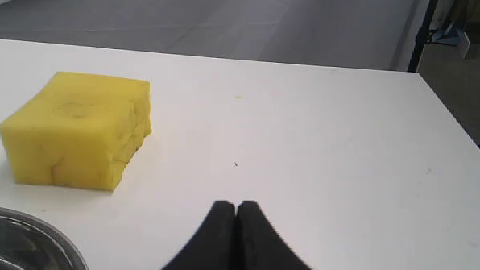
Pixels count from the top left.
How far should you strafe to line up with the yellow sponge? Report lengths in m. left 0.139 meters
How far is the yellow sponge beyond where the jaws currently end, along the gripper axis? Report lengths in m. 0.242 meters
